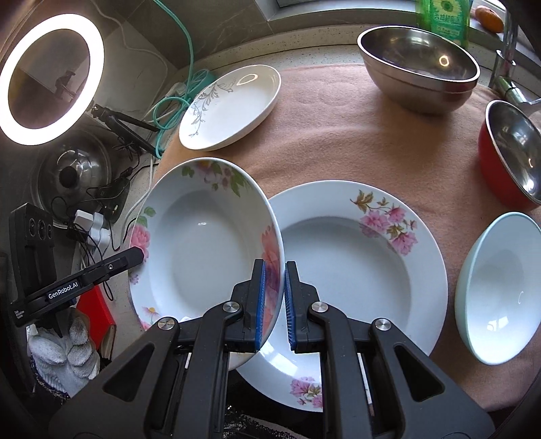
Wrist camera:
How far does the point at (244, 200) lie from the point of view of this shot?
0.145 m
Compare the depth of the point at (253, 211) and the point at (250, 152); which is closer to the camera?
the point at (253, 211)
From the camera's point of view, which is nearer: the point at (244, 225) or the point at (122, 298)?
the point at (244, 225)
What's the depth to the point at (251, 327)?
0.071 m
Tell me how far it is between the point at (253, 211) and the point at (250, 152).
0.136 m
